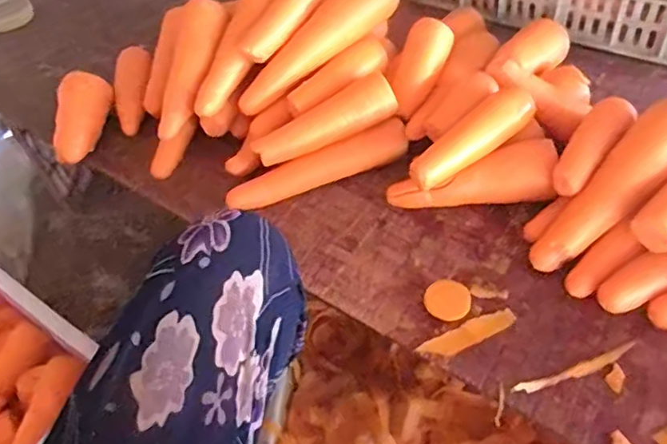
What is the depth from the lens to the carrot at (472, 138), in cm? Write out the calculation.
Edge pixels: (418, 186), (529, 94)
Physical size parallel to the image plane ≈ 14.2 cm
Apparent size = √((529 − 418)² + (186 − 94)²) = 144 px
Focal length ≈ 570 px
Distance from the camera = focal length × physical size / apparent size = 570 × 14.2 / 144 = 56.2 cm
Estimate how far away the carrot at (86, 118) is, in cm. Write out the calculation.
Edge pixels: (84, 71), (75, 165)
Physical size parallel to the image plane ≈ 11.3 cm
Apparent size = √((84 − 75)² + (165 − 71)²) = 94 px
Distance from the camera = focal length × physical size / apparent size = 570 × 11.3 / 94 = 68.5 cm
